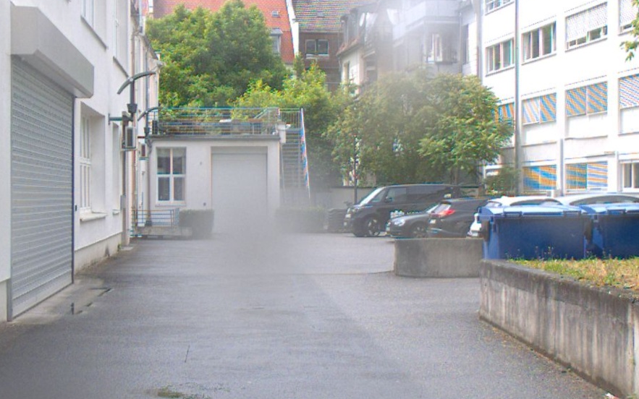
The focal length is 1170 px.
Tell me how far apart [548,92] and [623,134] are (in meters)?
8.27

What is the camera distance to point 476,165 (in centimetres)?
6327

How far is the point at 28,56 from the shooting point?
563 inches

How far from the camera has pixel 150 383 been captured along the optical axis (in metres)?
10.2

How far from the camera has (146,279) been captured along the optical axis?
69.7ft

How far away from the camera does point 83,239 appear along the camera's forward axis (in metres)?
21.8

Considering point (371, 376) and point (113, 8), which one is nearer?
point (371, 376)

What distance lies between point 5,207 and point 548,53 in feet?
141

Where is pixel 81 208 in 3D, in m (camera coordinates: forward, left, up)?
(24.12, 4.97, -0.18)

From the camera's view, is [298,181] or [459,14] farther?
[459,14]

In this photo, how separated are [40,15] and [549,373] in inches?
372

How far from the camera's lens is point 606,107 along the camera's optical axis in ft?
158

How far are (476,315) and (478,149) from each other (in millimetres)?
41698

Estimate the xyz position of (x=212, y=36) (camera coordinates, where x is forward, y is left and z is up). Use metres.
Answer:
(78.84, 7.24, 10.55)

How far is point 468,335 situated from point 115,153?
1824 centimetres

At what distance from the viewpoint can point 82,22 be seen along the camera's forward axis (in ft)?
71.6

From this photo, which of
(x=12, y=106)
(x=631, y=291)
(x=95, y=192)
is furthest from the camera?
(x=95, y=192)

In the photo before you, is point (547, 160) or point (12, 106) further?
point (547, 160)

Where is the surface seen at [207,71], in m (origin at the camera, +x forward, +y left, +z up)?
(79.07, 7.63, 8.30)

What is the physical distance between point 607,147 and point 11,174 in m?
37.2

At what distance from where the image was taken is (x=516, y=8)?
57.7 metres

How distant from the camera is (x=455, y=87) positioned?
2262 inches

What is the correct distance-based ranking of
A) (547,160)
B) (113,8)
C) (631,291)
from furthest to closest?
(547,160), (113,8), (631,291)
